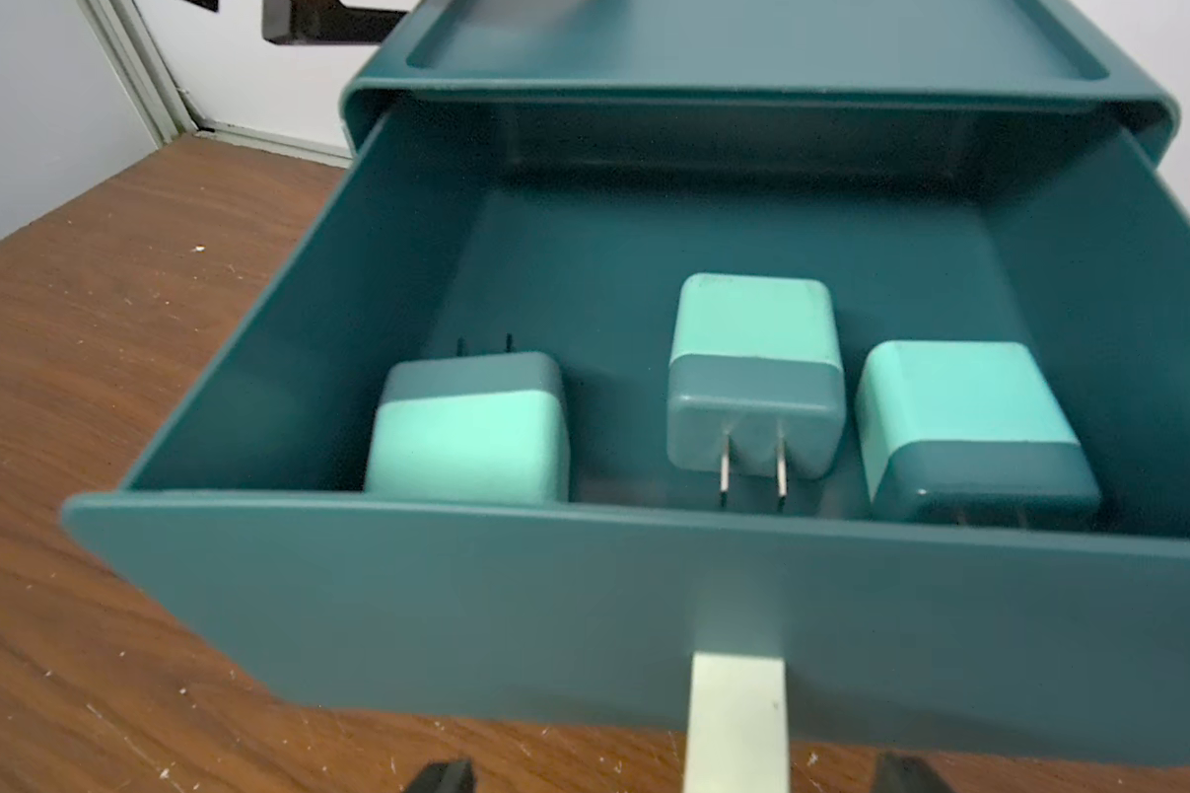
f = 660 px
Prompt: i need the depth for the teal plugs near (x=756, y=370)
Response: 15.4 centimeters

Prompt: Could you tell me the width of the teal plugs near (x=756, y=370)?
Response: 4.0 centimeters

